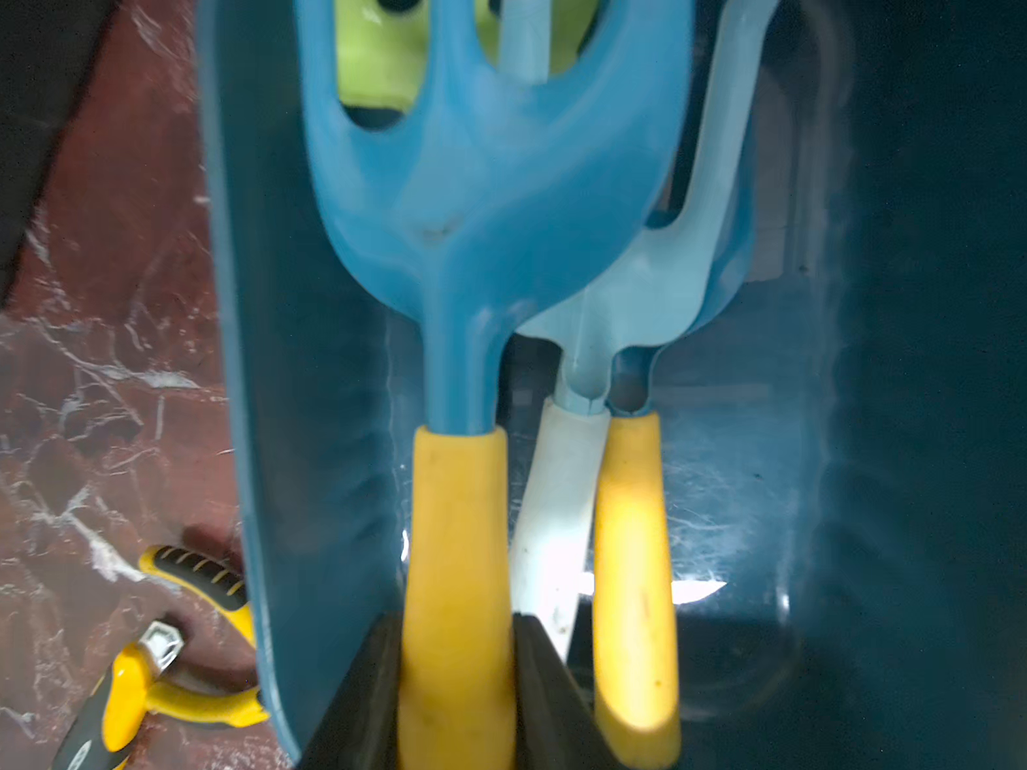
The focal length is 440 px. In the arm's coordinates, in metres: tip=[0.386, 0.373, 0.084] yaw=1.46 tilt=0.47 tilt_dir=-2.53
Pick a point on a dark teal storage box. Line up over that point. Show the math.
Dark teal storage box: pixel (876, 406)
Spot straight below the gripper: (455, 636)
Offset right in the picture ≈ 0.094 m
Offset up in the picture ≈ 0.045 m
Picture right, in the arm's axes = (cos(yaw), sin(yaw)) = (cos(1.46), sin(1.46)) = (0.111, 0.994)
Picture up, in the arm's axes = (-sin(yaw), cos(yaw)) = (-0.994, 0.111)
Move = offset right × picture right + offset up × picture up = 0.094 × (0.111, 0.994) + 0.045 × (-0.994, 0.111) = (-0.034, 0.098) m
New position = tip + move = (0.386, 0.373) + (-0.034, 0.098) = (0.352, 0.471) m
Distance to move = √((-0.034)² + 0.098²) = 0.104 m
Lined up already (within 0.02 m)? 0.104 ≥ 0.02, so no
